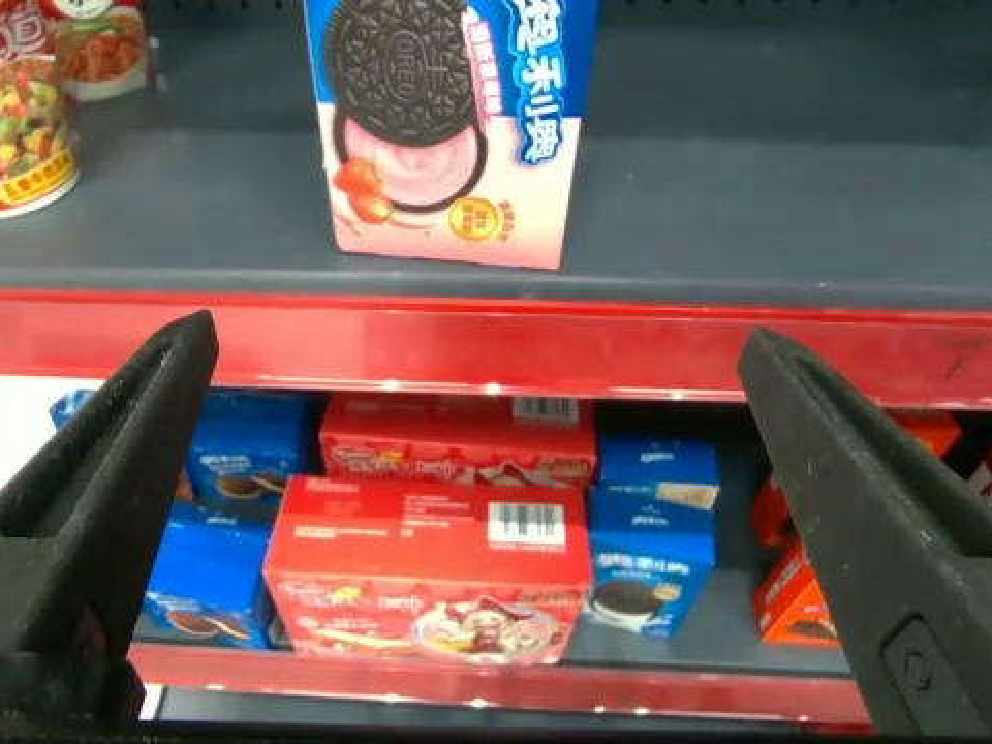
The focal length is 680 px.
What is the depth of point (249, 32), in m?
0.440
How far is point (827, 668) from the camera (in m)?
0.553
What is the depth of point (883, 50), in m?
0.417
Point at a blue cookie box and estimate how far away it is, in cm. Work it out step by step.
Position in the image: (652, 534)
Edge pixels: (591, 533), (713, 540)
Size in the image = √((713 − 591)² + (540 − 533)²) = 122 px
Actual size ≈ 9.0 cm
Depth = focal length × actual size ÷ size in the image = 680 × 9.0 ÷ 122 = 50.2 cm
